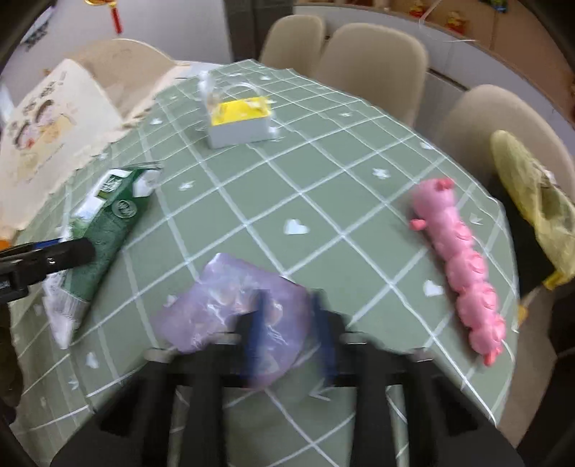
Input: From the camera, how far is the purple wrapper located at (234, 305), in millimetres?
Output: 121 millimetres or so.
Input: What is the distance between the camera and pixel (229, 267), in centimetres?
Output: Close to 13 centimetres.
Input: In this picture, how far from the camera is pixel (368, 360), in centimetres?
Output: The camera is 7 centimetres from pixel (368, 360).
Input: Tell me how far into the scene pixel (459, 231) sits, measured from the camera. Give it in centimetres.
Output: 12 centimetres or so.
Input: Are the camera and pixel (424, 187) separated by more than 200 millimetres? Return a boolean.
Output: False
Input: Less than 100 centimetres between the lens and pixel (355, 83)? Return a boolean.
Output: True
